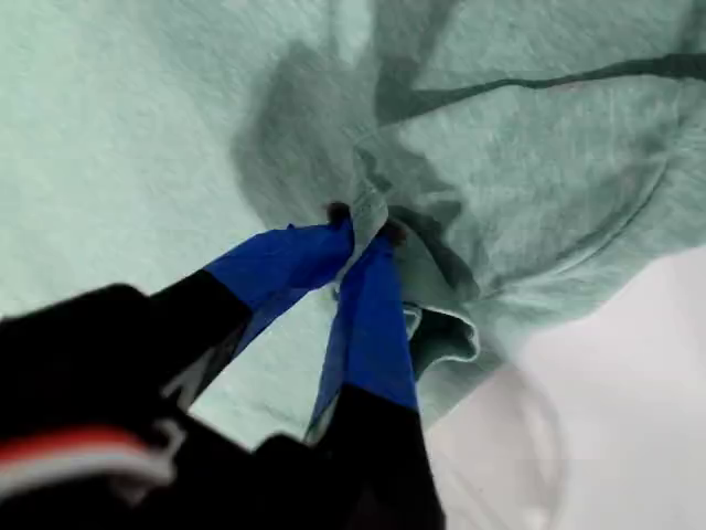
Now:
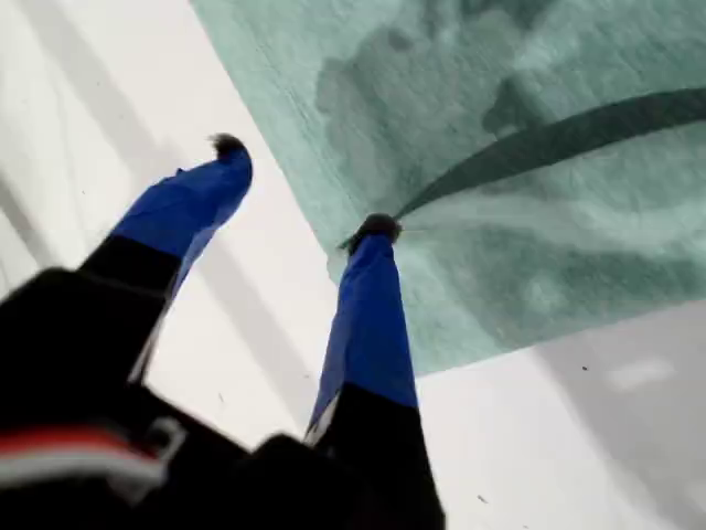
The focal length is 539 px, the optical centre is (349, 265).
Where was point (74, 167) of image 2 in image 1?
out of view
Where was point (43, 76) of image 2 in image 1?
out of view
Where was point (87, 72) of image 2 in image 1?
out of view
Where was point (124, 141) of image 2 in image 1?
out of view
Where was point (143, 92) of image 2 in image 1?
out of view
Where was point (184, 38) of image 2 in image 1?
out of view
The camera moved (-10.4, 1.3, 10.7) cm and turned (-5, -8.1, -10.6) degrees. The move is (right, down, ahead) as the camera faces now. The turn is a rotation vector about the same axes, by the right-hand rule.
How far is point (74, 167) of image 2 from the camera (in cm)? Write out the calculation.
Same point in image 1: out of view, so can't triangulate
Depth by eye ≈ 29.8 cm
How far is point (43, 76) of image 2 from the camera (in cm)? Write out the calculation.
Same point in image 1: out of view, so can't triangulate
Depth by eye ≈ 27.2 cm
